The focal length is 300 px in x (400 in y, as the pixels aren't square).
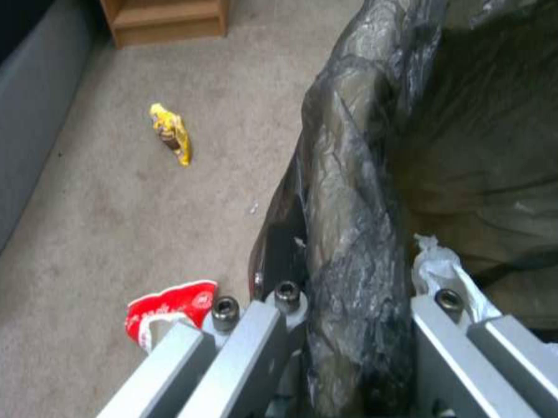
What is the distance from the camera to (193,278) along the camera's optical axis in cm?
60.2

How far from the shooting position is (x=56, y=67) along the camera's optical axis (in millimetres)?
857

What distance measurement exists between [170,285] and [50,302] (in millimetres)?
244

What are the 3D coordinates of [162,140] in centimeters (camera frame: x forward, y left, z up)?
(81.7, 31.6, 13.9)

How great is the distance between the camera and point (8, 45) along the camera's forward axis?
694 mm

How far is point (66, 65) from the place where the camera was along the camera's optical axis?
911mm

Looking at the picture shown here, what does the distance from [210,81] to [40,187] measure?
51.1cm

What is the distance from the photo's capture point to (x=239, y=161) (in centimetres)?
77.1

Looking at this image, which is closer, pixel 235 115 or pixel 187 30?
pixel 235 115

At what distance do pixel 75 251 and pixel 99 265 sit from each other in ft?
0.240

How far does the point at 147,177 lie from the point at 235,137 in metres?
0.236

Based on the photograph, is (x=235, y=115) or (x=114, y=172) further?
(x=235, y=115)

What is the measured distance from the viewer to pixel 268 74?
0.955 meters

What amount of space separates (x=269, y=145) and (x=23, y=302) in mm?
591

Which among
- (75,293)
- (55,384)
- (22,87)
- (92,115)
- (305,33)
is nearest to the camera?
(55,384)

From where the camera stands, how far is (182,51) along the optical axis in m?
1.057

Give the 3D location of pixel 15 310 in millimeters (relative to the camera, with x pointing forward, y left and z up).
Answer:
(587, 526, -152)

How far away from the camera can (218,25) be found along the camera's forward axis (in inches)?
42.54

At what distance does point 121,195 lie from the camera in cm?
73.3

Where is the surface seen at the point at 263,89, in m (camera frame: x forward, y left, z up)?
(0.918, 0.046, 0.268)

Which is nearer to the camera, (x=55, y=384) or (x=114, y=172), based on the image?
(x=55, y=384)

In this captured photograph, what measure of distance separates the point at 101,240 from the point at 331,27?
0.890m

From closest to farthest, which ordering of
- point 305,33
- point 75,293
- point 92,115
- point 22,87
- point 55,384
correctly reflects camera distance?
point 55,384, point 75,293, point 22,87, point 92,115, point 305,33
